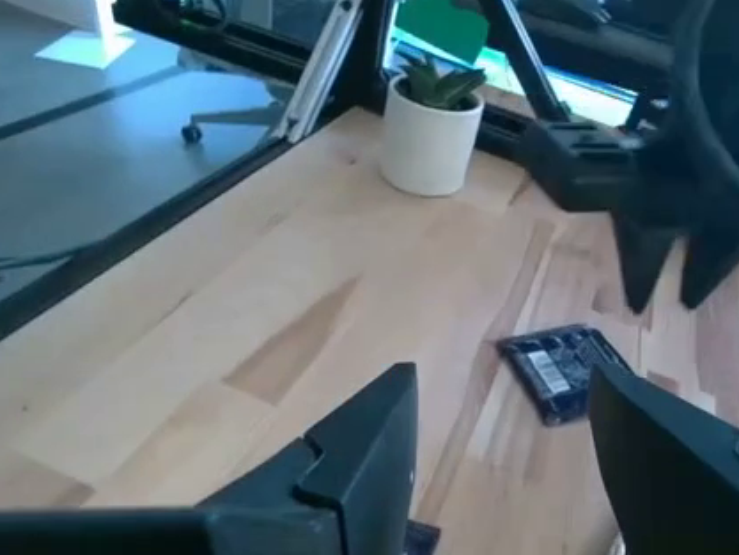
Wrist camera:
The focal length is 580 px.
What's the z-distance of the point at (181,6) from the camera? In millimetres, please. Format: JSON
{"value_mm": 639}
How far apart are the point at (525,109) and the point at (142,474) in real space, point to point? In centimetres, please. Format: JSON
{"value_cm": 49.9}
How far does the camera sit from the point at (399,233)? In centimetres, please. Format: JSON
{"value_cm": 42.2}
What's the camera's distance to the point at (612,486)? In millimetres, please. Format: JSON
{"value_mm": 88}
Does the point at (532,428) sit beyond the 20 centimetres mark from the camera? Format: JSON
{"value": true}
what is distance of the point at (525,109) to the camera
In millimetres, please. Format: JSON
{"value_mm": 594}
